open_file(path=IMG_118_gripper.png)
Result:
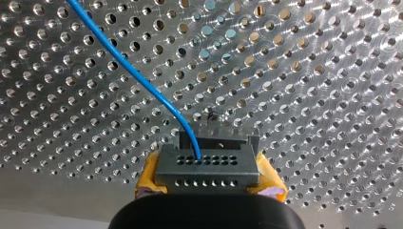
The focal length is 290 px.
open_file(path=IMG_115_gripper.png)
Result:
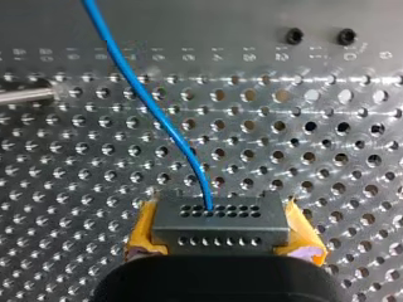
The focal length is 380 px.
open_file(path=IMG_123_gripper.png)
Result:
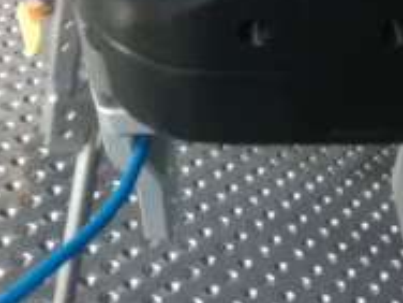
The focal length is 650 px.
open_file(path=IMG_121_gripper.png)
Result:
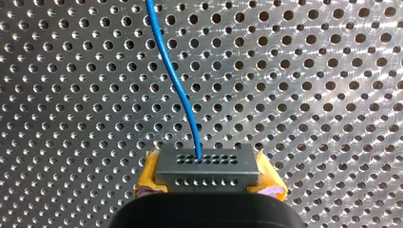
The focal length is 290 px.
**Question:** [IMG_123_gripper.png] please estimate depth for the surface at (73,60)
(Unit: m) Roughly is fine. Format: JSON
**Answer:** {"answer_m": 0.19}

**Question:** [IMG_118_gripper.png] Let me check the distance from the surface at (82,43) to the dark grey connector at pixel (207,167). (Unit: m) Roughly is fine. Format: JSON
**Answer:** {"answer_m": 0.19}

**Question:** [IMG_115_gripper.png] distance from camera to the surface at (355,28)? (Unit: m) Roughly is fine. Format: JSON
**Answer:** {"answer_m": 0.22}

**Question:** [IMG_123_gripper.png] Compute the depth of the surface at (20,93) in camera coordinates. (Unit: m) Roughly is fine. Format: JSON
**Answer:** {"answer_m": 0.41}

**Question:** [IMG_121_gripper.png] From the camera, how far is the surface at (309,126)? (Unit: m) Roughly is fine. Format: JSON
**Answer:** {"answer_m": 0.27}

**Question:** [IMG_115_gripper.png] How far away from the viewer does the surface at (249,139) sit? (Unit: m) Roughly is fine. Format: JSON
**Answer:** {"answer_m": 0.25}

